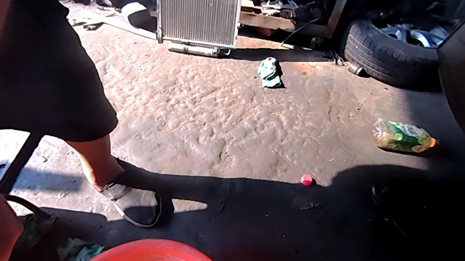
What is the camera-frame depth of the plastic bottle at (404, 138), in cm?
86.8
